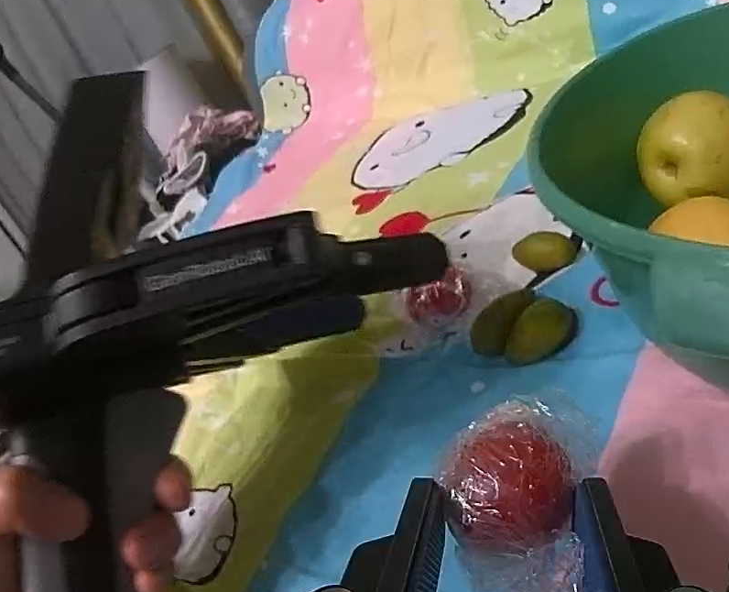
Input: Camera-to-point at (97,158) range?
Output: 6.5 inches
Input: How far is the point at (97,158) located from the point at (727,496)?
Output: 8.4 inches
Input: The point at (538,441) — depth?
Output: 4.5 inches
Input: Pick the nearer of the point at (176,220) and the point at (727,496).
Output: the point at (727,496)
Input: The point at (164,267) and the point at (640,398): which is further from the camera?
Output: the point at (640,398)
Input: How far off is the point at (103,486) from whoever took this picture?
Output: 5.7 inches
